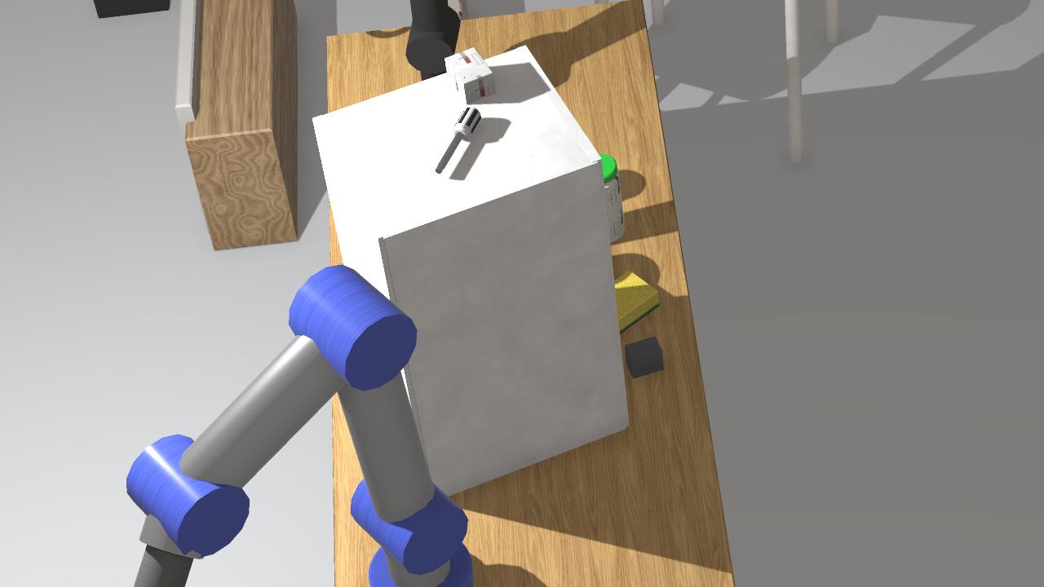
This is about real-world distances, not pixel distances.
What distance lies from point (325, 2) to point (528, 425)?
7.361 ft

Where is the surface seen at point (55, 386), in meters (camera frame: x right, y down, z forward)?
(-0.899, 0.180, 4.742)

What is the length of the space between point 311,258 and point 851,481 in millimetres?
1210

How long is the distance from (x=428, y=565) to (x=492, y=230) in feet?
1.505

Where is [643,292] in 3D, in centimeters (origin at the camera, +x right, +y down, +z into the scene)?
(18.1, -0.2, 368.2)

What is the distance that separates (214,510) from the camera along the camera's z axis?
305.0 cm

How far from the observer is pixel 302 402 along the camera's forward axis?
299.4 centimetres

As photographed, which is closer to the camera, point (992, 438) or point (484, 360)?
point (484, 360)

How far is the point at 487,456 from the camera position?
346.2 centimetres

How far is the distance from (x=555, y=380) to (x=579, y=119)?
728mm

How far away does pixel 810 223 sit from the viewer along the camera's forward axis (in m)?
4.848

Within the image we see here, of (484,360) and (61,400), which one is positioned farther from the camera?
(61,400)

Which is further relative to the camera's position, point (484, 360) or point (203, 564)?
point (203, 564)

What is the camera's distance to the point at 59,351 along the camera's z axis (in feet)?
15.773

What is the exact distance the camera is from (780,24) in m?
5.278

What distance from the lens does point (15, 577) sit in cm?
442.1

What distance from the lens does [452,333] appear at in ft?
10.732
